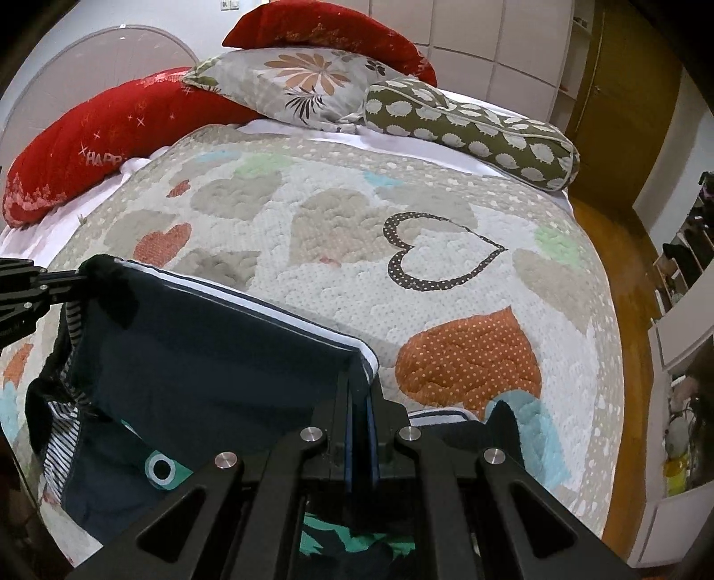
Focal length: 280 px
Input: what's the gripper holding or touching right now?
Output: a dark garment with striped trim
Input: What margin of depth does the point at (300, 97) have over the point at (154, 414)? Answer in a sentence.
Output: From the camera, the point at (300, 97) is more distant than the point at (154, 414) by 27.6 cm.
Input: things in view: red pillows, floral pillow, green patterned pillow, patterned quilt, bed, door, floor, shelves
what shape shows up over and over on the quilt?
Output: hearts
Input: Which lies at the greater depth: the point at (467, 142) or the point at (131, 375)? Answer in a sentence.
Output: Given the point at (467, 142) and the point at (131, 375), the farther one from the lens is the point at (467, 142).
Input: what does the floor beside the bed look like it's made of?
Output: it looks like it's made of brown wood.
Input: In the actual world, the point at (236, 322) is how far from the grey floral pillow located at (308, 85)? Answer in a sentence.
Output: From the point at (236, 322) to the grey floral pillow located at (308, 85) it is 54.5 cm.
